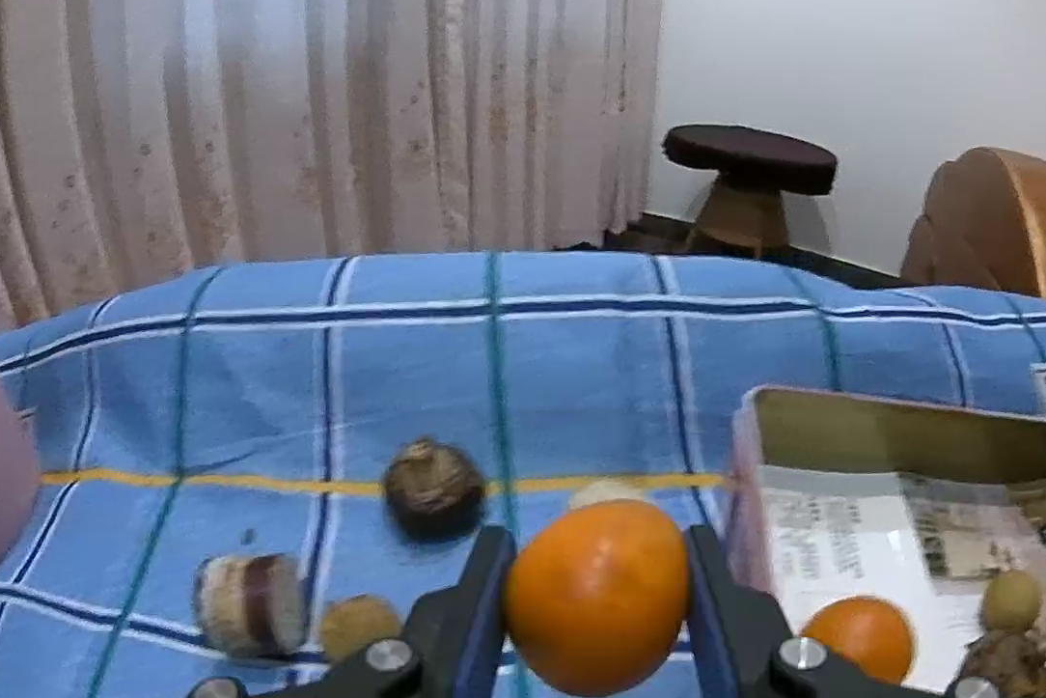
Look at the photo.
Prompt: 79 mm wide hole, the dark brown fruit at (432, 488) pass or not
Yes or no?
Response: yes

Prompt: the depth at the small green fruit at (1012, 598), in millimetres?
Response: 173 mm

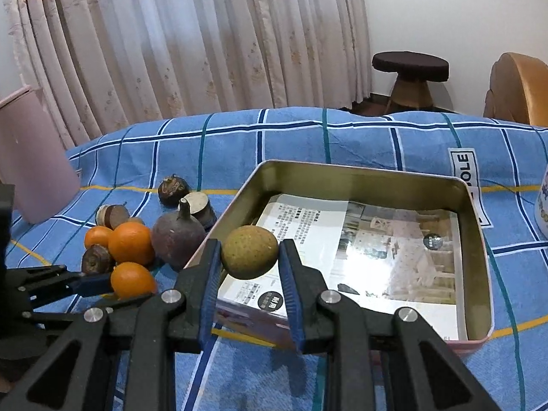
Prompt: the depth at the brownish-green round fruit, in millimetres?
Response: 111 mm

